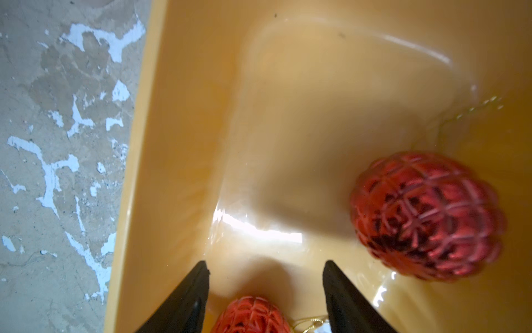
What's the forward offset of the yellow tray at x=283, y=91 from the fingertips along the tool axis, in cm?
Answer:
The yellow tray at x=283, y=91: 6.2 centimeters.
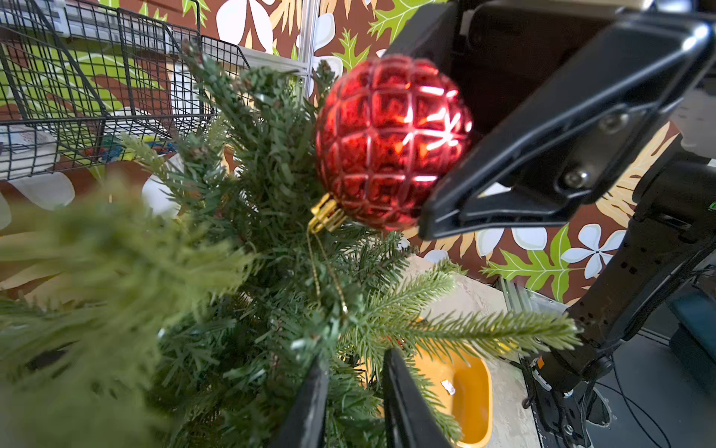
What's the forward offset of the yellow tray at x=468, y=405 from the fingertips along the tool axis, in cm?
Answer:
The yellow tray at x=468, y=405: 16.6 centimeters.
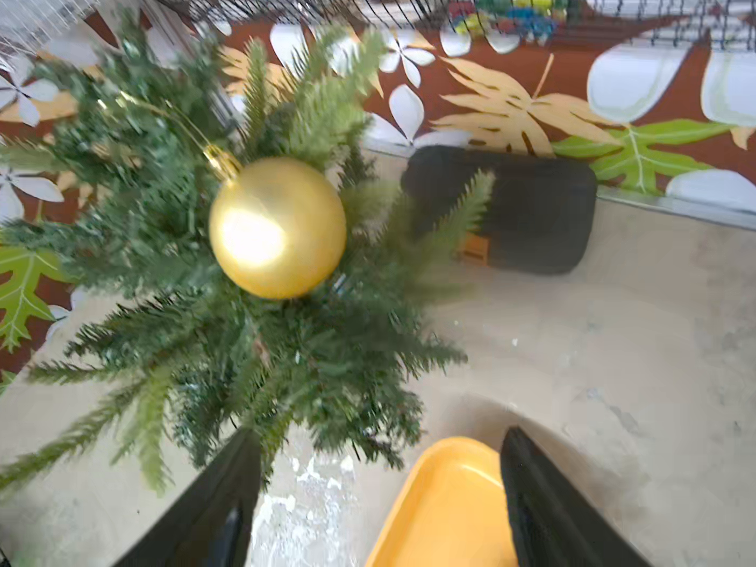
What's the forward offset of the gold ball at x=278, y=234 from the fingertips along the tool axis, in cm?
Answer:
The gold ball at x=278, y=234: 6.4 centimeters.
